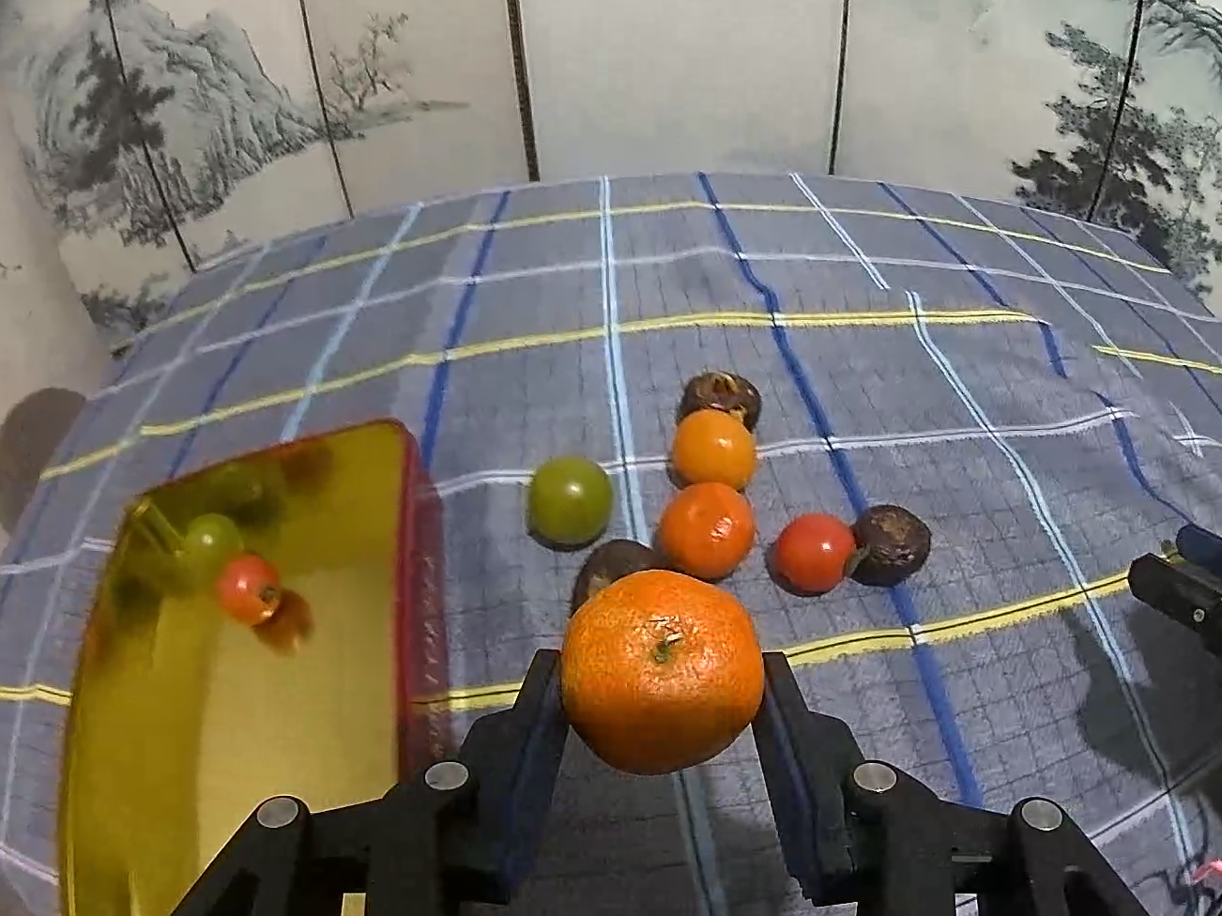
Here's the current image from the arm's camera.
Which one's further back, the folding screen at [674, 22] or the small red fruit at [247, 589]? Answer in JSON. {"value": "folding screen"}
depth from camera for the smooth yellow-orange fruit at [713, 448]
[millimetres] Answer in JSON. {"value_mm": 244}
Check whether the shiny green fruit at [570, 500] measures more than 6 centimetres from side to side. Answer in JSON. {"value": false}
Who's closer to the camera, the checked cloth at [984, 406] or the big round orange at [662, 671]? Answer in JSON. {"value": "big round orange"}
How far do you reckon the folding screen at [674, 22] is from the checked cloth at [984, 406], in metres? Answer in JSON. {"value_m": 0.751}
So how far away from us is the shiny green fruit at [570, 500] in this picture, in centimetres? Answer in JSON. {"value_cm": 22.7}
